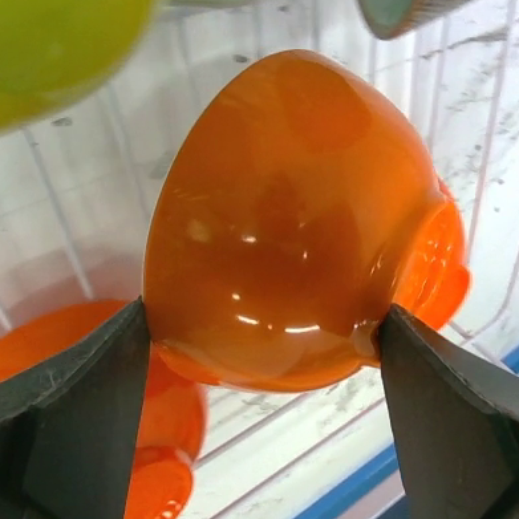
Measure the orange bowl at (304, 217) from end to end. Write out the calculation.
True span ≈ 9.3 cm
Opposite edges: (144, 303), (427, 154)
Span in pixels = √((427 - 144)² + (303 - 154)²) = 320 px
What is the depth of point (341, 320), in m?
0.136
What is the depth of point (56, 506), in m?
0.080
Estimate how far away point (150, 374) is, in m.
0.183
